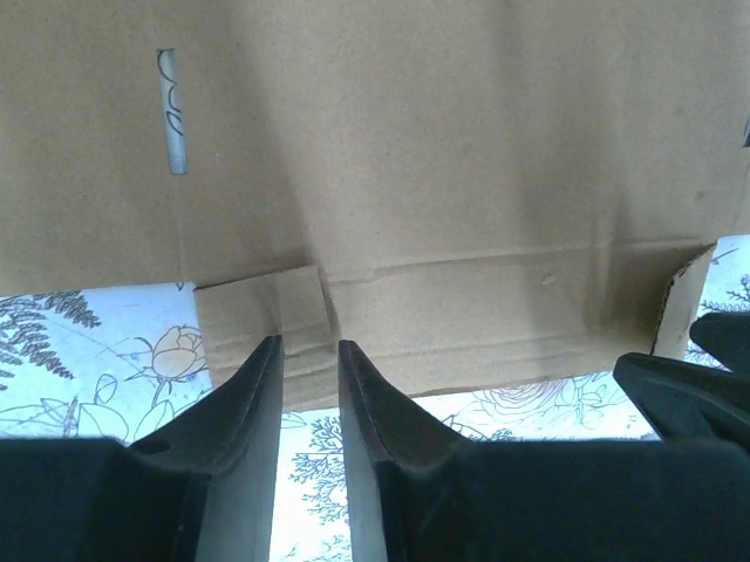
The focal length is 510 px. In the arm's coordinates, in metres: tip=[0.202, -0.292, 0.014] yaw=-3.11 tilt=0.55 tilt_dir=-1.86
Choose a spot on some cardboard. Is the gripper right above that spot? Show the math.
Cardboard: at (474, 152)
Where the gripper would land: (308, 339)
Offset right in the picture ≈ 0.049 m
Offset up in the picture ≈ 0.055 m
Picture right, in the arm's axes = (cos(yaw), sin(yaw)) = (cos(-3.11), sin(-3.11)) = (-1.000, -0.032)
Picture up, in the arm's axes = (-sin(yaw), cos(yaw)) = (0.032, -1.000)
Move = offset right × picture right + offset up × picture up = 0.049 × (-1.000, -0.032) + 0.055 × (0.032, -1.000) = (-0.047, -0.057) m
Goal = tip + move = (0.202, -0.292) + (-0.047, -0.057) = (0.155, -0.349) m
Distance to move = √((-0.047)² + (-0.057)²) = 0.074 m
Lined up (within 0.02 m)? 0.074 ≥ 0.02, so no
